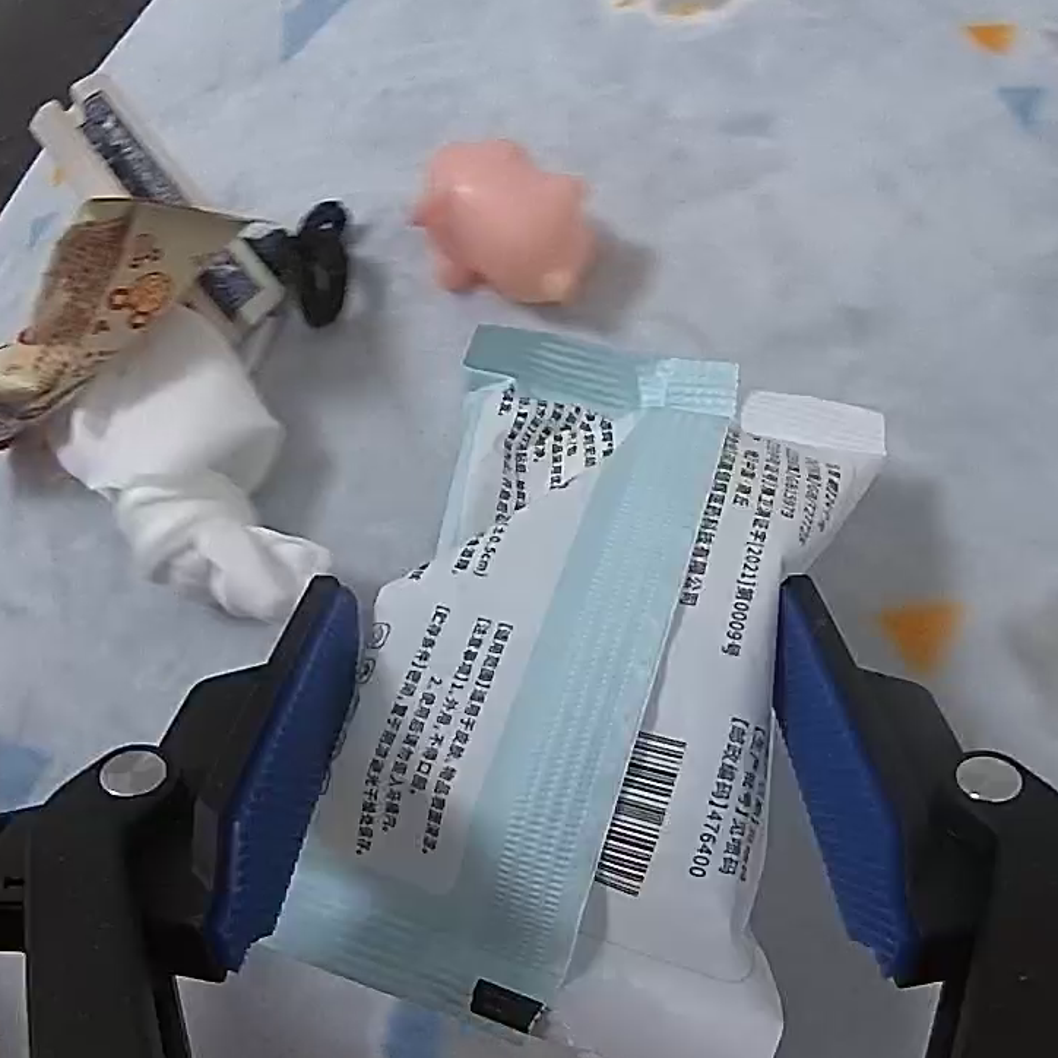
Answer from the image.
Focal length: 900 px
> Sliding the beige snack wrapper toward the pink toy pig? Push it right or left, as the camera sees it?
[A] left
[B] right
B
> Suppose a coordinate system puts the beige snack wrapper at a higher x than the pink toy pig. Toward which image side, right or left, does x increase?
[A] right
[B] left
B
